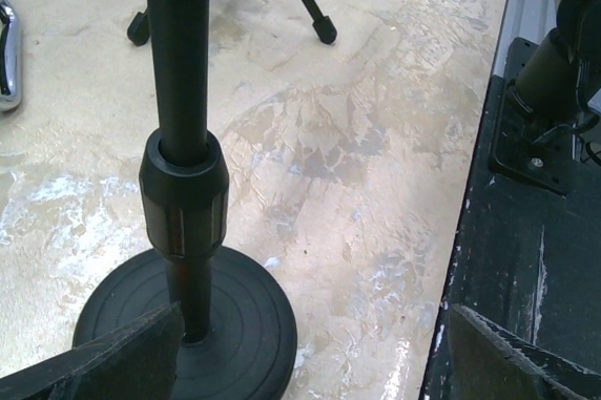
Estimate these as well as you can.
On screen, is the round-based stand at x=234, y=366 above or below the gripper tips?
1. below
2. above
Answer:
1.
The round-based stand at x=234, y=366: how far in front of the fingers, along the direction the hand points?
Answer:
0.8 inches
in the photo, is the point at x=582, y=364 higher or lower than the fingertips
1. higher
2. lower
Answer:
2.
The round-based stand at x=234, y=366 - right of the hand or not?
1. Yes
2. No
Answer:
2.
